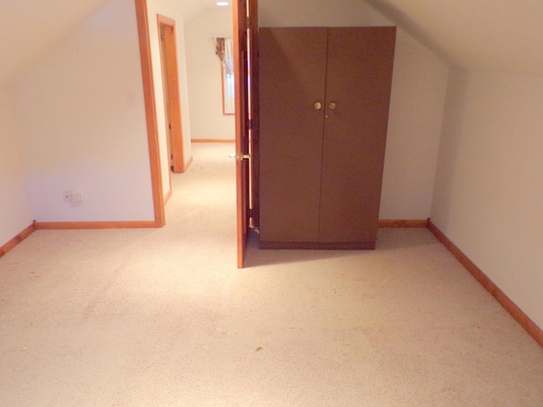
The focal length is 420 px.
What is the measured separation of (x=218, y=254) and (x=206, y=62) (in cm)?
512

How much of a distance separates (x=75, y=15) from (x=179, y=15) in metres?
2.61

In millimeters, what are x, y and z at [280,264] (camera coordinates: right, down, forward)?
(67, 455, 3156)

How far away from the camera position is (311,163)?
3168mm

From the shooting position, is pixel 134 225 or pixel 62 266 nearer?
pixel 62 266

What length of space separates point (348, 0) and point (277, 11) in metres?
0.56

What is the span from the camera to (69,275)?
2952mm

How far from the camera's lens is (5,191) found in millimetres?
3298

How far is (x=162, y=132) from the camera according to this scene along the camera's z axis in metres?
4.25

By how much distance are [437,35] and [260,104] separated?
1272 mm

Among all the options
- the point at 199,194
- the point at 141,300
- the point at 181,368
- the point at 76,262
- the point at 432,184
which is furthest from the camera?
the point at 199,194

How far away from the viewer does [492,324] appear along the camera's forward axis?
245 cm

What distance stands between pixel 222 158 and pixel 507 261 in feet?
14.9

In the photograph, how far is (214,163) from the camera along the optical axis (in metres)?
6.14

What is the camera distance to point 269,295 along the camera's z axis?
272cm

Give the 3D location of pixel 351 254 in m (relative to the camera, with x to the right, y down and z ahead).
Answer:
(0.63, 0.40, 3.33)

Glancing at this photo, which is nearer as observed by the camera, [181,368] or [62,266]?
[181,368]

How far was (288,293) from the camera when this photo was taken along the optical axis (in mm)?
2750

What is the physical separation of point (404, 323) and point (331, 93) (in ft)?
5.27

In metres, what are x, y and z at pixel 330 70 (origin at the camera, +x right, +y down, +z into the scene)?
(0.41, -0.93, 2.95)

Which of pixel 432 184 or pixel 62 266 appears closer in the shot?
pixel 62 266

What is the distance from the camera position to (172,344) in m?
2.25

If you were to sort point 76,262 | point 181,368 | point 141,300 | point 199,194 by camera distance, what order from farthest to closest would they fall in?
point 199,194, point 76,262, point 141,300, point 181,368
